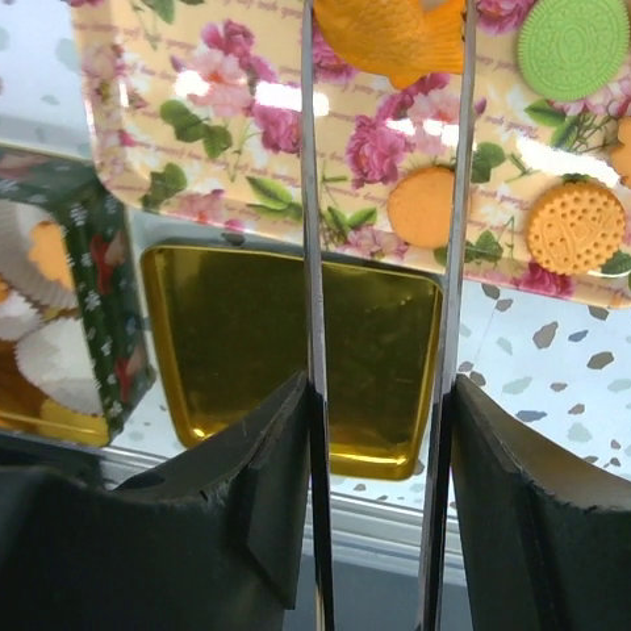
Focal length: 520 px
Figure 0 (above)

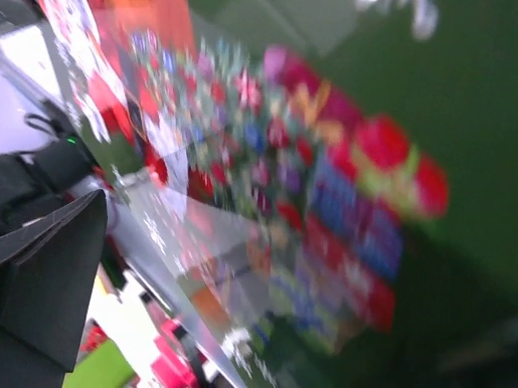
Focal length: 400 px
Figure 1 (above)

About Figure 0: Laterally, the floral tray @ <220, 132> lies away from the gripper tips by 8 centimeters left.
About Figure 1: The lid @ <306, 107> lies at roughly 5 centimeters from the camera.
